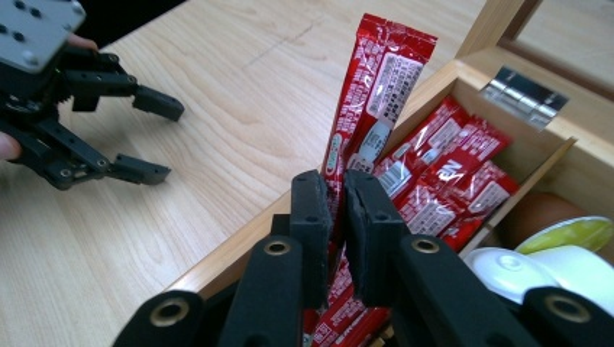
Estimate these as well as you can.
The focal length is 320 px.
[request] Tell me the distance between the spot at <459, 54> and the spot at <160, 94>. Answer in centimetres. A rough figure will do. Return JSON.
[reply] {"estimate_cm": 24}
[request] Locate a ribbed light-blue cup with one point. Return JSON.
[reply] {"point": null}
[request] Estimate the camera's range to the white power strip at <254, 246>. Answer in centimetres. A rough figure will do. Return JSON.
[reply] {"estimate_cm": null}
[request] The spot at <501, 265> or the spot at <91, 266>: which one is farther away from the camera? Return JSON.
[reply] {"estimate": "spot at <91, 266>"}
